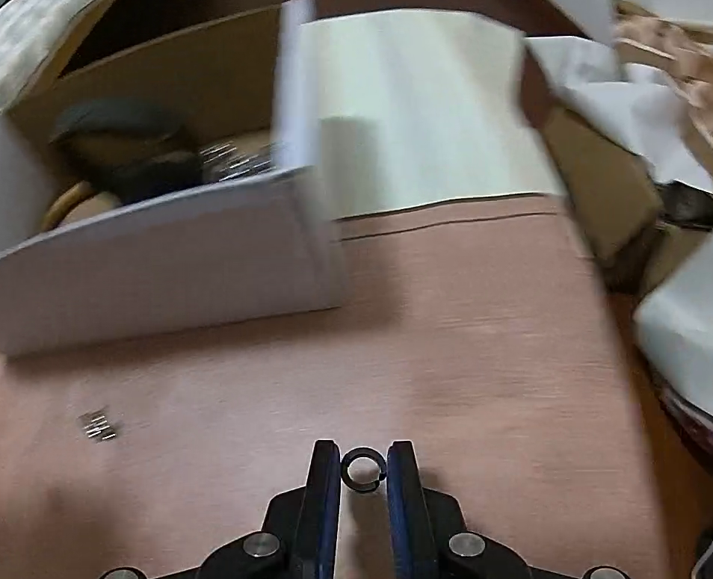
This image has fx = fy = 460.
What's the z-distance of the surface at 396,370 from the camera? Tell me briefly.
Somewhere near 15.4 cm.
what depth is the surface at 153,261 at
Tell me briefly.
The camera is 13.4 cm from the surface at 153,261.
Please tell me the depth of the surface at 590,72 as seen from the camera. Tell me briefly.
Its depth is about 60.1 cm.
